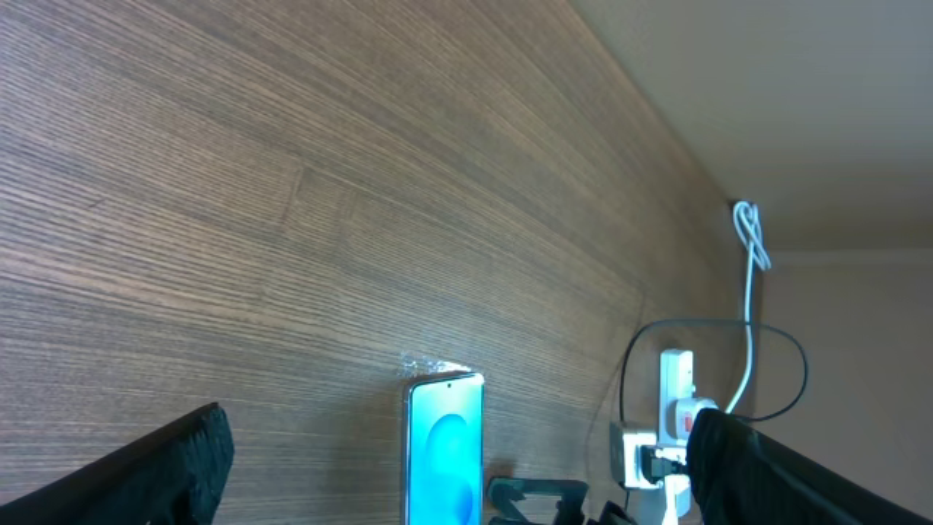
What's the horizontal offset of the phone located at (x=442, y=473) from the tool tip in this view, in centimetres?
left: 1.7 cm
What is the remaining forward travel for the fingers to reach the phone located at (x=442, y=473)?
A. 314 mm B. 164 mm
B
